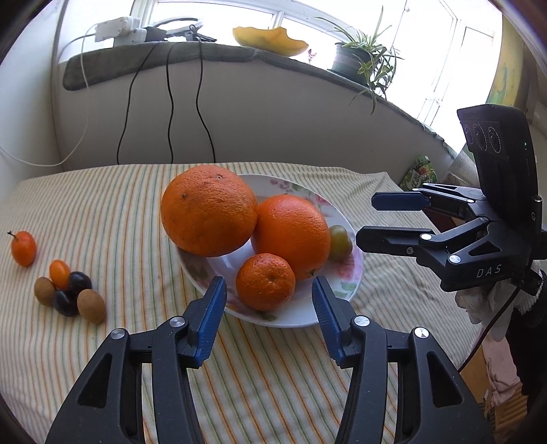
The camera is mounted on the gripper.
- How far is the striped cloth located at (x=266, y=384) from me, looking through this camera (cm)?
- The distance between the lens and the striped cloth located at (x=266, y=384) is 11.9 centimetres.
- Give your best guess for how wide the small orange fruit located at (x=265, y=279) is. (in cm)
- Measured across, the small orange fruit located at (x=265, y=279) comes to 3.7 centimetres.
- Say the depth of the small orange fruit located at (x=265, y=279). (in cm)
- In camera coordinates, the small orange fruit located at (x=265, y=279) has a depth of 12.1 centimetres.
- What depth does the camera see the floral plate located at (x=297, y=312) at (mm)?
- In this image, the depth of the floral plate located at (x=297, y=312) is roughly 146 millimetres.
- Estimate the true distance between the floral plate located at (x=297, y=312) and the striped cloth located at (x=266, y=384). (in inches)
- Straight-line distance, the floral plate located at (x=297, y=312) to the striped cloth located at (x=266, y=384): 2.4 inches.
